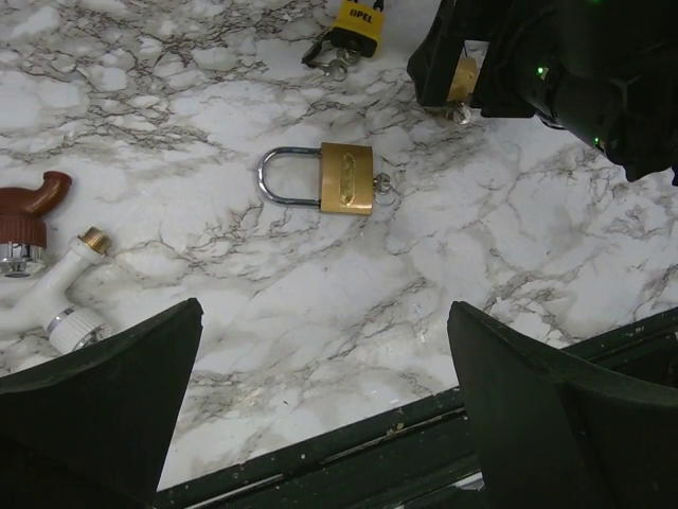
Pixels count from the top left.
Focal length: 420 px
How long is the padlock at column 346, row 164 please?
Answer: around 11.0 cm
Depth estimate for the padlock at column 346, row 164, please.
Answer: I'd estimate 39.3 cm.
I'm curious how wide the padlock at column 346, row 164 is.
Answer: The padlock at column 346, row 164: about 6.0 cm.
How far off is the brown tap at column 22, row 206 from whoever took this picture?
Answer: Depth: 31.9 cm.
